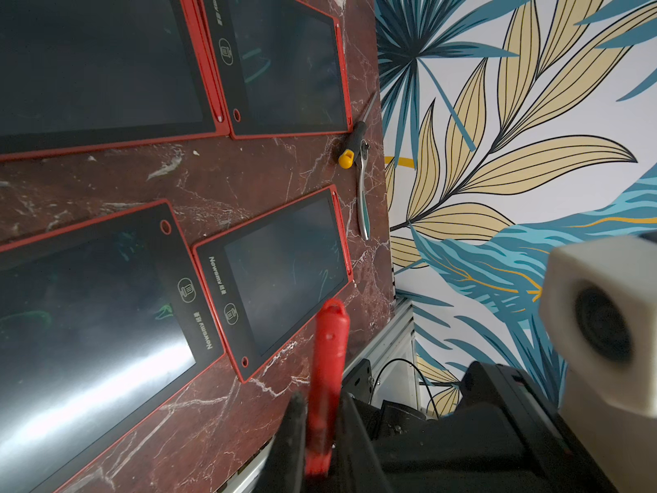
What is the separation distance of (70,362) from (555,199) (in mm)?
611

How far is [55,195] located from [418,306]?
626 mm

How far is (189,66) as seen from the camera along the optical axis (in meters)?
0.229

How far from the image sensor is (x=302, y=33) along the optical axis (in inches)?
13.29

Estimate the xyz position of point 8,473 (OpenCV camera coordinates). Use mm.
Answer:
(-185, 123, 153)

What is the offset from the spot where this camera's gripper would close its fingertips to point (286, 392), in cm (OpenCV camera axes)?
(-4.9, 11.6, 24.1)

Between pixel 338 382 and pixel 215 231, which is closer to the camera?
pixel 338 382

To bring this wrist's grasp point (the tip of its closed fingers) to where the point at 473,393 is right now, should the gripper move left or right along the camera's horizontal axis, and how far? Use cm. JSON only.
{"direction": "right", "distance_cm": 7.1}

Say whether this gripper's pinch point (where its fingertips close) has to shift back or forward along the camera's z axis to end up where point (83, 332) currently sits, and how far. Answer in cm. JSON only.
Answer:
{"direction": "forward", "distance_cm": 8.2}

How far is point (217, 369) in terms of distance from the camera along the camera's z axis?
0.261 metres

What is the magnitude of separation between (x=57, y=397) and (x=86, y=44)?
0.703ft

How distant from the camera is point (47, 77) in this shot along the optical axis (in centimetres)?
16.1

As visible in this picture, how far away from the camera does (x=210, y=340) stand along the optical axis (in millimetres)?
250

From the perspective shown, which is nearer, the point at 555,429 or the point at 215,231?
the point at 555,429

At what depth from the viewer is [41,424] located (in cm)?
16.3

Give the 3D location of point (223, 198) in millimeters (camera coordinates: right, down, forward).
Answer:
(-101, -43, 262)

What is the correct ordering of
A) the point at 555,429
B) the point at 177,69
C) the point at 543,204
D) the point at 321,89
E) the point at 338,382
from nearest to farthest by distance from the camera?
the point at 338,382 → the point at 555,429 → the point at 177,69 → the point at 321,89 → the point at 543,204

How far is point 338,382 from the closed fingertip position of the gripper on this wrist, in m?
0.019

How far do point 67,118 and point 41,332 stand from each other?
0.126 metres

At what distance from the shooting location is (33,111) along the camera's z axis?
0.157 metres

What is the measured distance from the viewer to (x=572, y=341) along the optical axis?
0.081m

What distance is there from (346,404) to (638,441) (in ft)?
0.276

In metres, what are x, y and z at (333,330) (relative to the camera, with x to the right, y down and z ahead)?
(0.001, 0.021, 0.075)

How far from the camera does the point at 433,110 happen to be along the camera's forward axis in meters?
0.524

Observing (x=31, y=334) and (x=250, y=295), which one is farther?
(x=250, y=295)

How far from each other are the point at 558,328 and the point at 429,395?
2.283ft

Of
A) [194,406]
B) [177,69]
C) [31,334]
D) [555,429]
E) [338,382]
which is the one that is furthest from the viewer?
[194,406]
